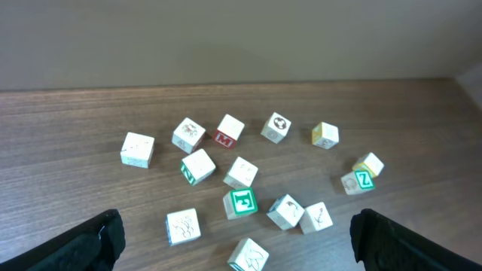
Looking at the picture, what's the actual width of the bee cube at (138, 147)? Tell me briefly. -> Best guess: 1.3in.
